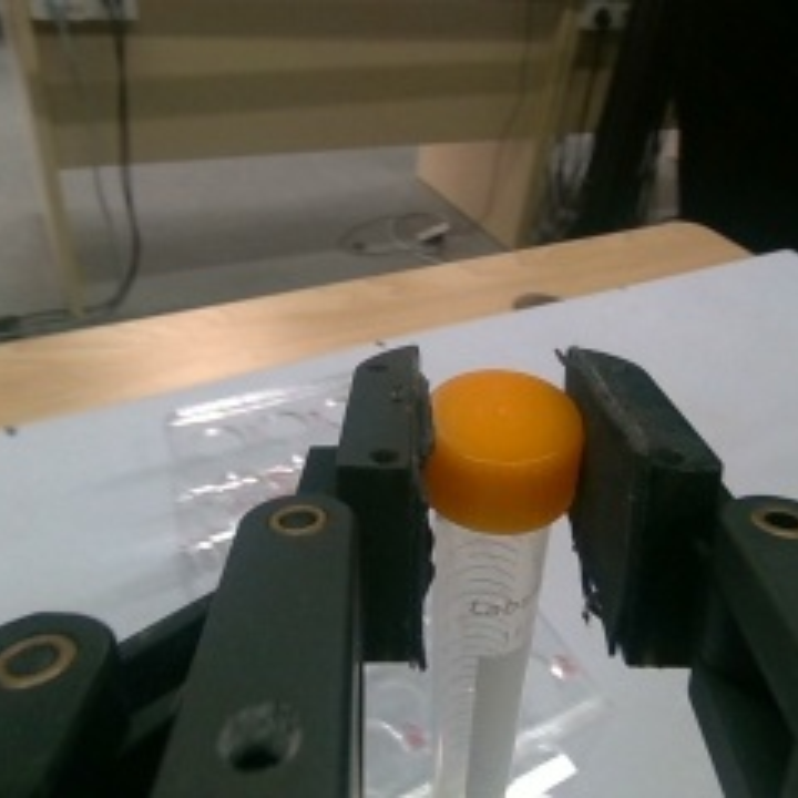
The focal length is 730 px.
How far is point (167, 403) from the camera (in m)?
0.369
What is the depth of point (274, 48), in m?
1.410
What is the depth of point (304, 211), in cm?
210.9
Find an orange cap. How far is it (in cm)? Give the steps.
Position in the image: (503, 450)
Edges: (432, 445), (581, 459)
Size in pixels = √((581 - 432)² + (459 - 445)²) = 150 px
True size ≈ 1.9 cm
Depth = focal length × true size / size in pixels = 730 × 1.9 / 150 = 9.2 cm
